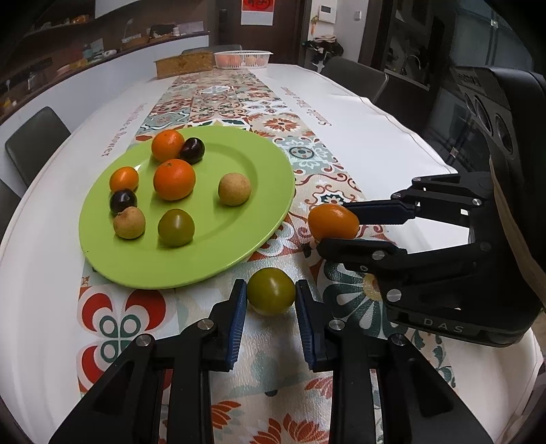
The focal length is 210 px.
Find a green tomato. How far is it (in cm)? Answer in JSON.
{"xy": [270, 289], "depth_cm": 11.0}
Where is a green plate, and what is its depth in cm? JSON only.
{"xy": [228, 233], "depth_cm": 14.8}
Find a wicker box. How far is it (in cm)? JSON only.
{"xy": [196, 62], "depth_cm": 62.8}
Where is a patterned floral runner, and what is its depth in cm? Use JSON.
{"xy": [270, 400], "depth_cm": 9.5}
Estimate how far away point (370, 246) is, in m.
0.109
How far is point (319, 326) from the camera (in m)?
0.079
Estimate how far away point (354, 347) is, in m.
0.063
